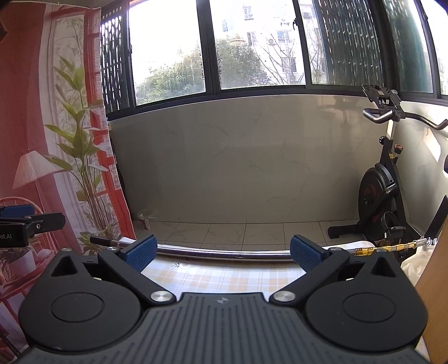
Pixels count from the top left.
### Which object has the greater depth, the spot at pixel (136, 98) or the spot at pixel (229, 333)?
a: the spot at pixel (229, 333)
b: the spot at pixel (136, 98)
b

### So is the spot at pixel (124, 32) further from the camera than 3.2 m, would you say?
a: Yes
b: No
b

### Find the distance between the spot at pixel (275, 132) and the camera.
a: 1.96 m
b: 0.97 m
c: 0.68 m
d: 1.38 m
d

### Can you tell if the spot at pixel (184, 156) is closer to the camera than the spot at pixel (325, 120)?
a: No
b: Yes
a

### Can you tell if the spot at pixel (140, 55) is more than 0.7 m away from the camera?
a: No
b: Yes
b

